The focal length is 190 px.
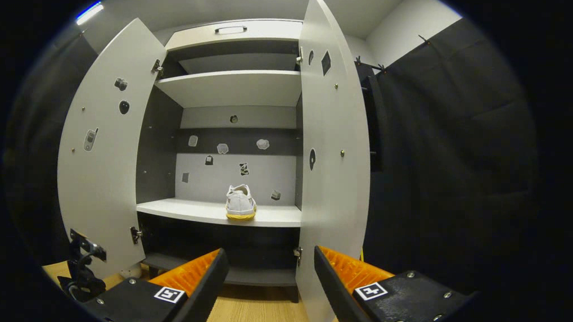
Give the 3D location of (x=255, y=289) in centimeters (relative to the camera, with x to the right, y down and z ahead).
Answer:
(-8.8, 47.7, 43.6)

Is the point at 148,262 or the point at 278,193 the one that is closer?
the point at 148,262

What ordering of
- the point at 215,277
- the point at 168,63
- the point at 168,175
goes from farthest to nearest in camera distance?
1. the point at 168,175
2. the point at 168,63
3. the point at 215,277

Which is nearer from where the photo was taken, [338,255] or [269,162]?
[338,255]

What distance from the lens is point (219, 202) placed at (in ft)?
2.158

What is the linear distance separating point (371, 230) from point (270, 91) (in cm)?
88.9

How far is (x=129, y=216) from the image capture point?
1.063ft

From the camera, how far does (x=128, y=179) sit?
336 mm

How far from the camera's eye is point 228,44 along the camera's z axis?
45.9 cm

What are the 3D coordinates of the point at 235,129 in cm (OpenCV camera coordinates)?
(-20.8, -14.8, 70.7)

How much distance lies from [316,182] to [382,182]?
72.8 centimetres

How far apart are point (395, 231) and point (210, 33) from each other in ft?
4.253

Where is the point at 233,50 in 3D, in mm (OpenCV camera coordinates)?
(-174, -445, 497)

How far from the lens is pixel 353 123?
0.569ft

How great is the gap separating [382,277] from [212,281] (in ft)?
0.378

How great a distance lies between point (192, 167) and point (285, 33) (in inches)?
26.89

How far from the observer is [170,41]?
1.323 ft

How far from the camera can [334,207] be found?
0.710 feet

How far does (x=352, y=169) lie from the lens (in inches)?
6.89

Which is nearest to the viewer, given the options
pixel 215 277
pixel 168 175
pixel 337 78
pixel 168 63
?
pixel 215 277

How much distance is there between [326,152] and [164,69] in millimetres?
607

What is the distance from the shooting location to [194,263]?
0.328ft
